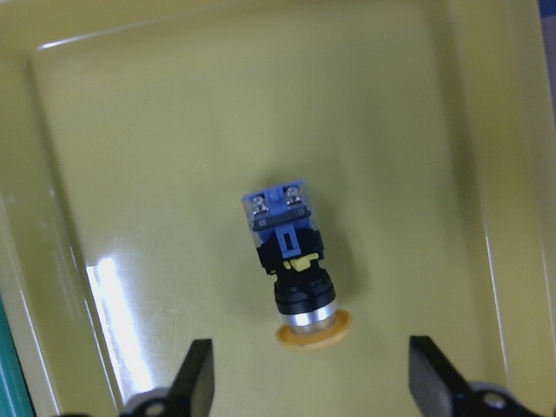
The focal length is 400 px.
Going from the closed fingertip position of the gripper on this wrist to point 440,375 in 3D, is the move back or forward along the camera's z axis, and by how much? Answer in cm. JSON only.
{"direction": "back", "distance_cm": 3.0}

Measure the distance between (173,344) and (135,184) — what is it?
101 mm

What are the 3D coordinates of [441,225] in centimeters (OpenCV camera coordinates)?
(9.7, 1.2, 24.6)

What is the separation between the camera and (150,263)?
0.243 meters

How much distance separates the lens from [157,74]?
0.763 ft

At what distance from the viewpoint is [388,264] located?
0.248 m

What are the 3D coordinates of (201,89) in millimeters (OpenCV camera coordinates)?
(-48, -68, 234)

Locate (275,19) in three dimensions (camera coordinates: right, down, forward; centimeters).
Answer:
(-0.4, -10.7, 23.0)

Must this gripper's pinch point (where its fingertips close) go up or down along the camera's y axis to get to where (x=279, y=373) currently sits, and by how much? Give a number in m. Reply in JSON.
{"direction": "down", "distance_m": 0.046}

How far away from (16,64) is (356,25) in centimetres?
19.5

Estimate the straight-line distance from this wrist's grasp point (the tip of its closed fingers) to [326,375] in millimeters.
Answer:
108

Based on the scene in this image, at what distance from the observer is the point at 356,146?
0.239 metres

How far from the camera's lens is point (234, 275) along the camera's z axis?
0.806ft

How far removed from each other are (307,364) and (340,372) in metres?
0.022

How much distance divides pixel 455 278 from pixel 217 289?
0.148 m

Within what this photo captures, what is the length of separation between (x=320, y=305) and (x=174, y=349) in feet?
0.351

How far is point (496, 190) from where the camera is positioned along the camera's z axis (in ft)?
0.780

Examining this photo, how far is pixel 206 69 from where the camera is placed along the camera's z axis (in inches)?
9.17

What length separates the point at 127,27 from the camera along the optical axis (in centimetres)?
22.9

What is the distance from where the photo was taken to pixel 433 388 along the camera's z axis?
0.132 meters

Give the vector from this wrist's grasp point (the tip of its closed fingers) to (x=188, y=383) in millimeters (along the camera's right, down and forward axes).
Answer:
(-41, -3, -31)

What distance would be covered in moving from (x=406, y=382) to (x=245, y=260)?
0.129 metres
